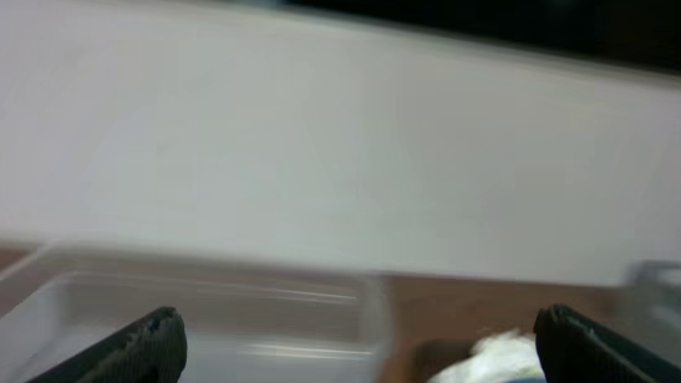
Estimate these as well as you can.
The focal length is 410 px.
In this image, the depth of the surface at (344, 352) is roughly 0.305 m.
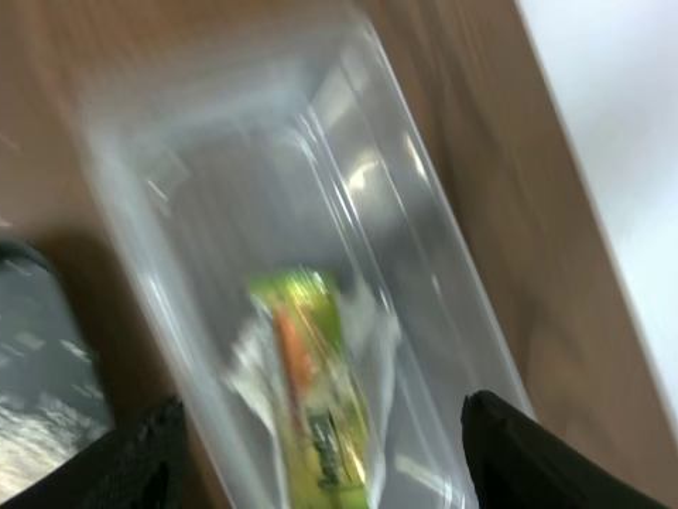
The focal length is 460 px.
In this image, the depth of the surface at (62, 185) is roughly 0.258 m.
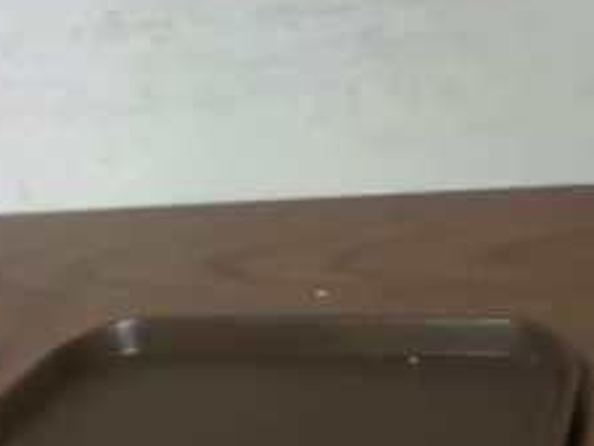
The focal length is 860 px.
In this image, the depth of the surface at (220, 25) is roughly 0.651 m.
